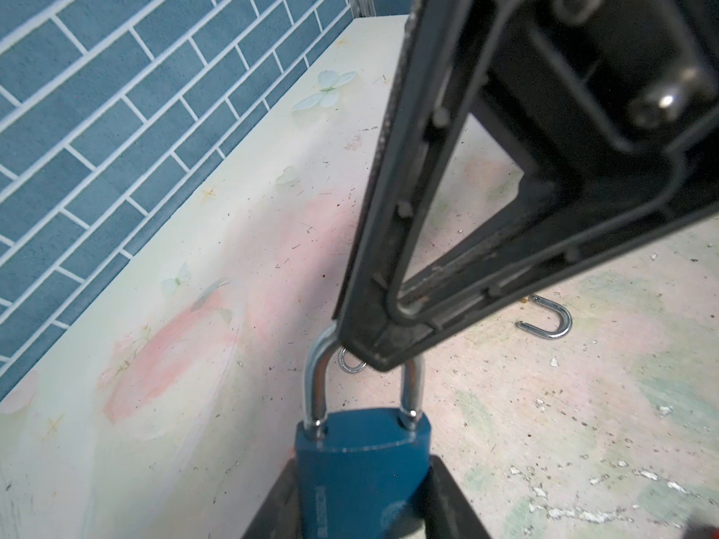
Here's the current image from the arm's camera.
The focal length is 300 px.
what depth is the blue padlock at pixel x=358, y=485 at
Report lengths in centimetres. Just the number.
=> 7.3
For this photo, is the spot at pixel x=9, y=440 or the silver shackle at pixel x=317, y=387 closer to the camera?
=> silver shackle at pixel x=317, y=387
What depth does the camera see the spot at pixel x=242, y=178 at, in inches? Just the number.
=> 18.5
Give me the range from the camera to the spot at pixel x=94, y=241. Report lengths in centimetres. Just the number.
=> 43.9
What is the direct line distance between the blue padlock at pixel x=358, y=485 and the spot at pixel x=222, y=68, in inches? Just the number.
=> 23.4
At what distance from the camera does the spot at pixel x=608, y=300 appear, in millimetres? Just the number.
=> 227
